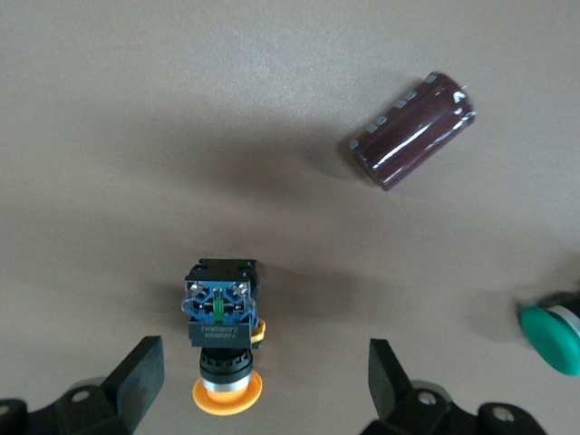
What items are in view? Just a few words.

Two push buttons, a dark cylinder, gripper fingers

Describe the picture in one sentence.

A black two-fingered gripper is over a plain greyish surface holding an orange-capped push button, a shiny dark brown cylinder and a partly visible green-capped button.

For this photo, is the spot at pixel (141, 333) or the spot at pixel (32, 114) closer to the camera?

the spot at pixel (32, 114)

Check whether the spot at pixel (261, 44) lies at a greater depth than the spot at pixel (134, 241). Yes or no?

no

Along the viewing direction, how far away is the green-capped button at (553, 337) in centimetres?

18.5 cm

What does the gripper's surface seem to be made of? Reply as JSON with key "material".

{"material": "black plastic or coated metal"}

